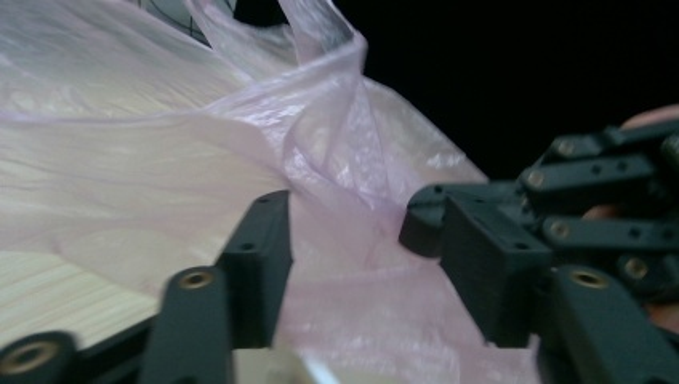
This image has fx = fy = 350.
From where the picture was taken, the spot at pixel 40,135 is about 29 cm away.
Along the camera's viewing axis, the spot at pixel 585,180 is 14 cm out.
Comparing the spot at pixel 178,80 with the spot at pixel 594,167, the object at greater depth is the spot at pixel 178,80.
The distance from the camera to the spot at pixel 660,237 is 12 cm.
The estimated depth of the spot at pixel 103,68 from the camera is 36 cm.
